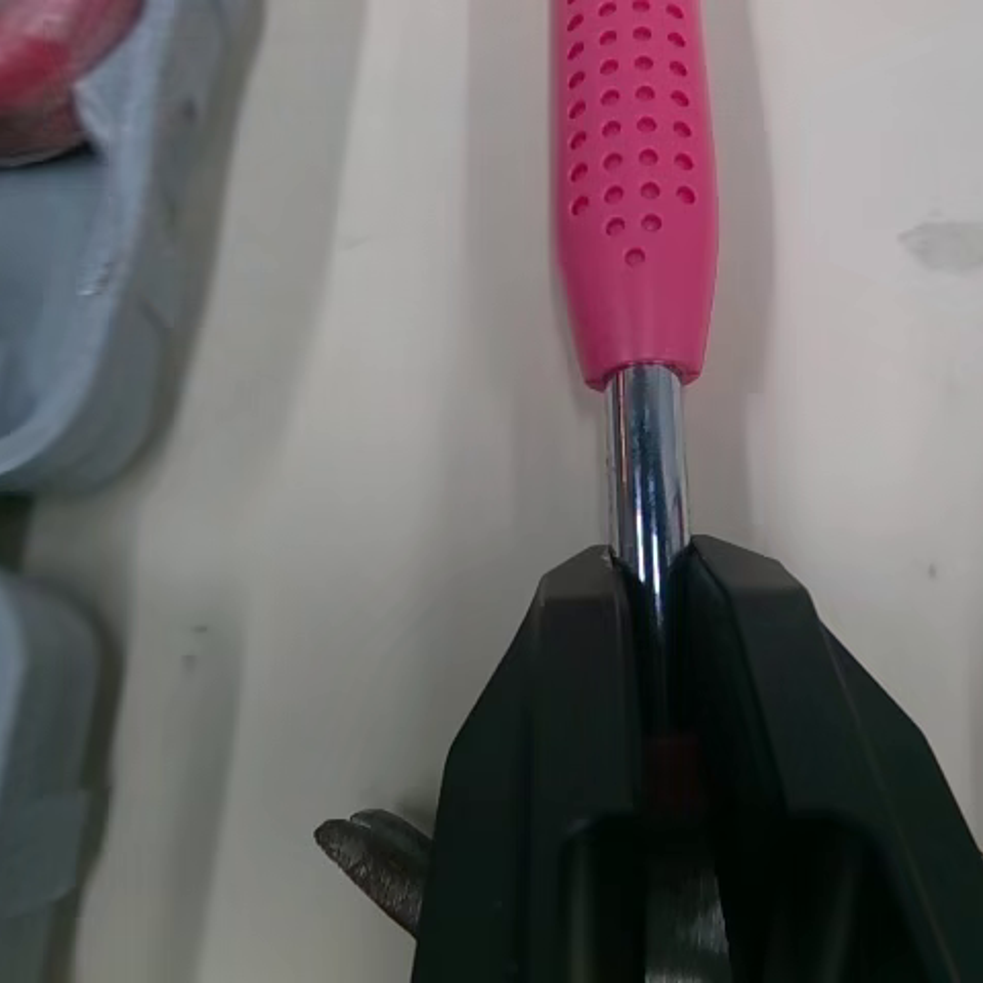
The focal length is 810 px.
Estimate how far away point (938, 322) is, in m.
0.11
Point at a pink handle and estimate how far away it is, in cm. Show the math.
Location: (637, 179)
Edges: (558, 193), (715, 193)
Span in pixels = 715 − 558 = 157 px
True span ≈ 2.0 cm
Depth = focal length × true span ÷ span in pixels = 810 × 2.0 ÷ 157 = 10.3 cm
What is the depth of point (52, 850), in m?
0.09
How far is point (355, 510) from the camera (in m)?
0.11
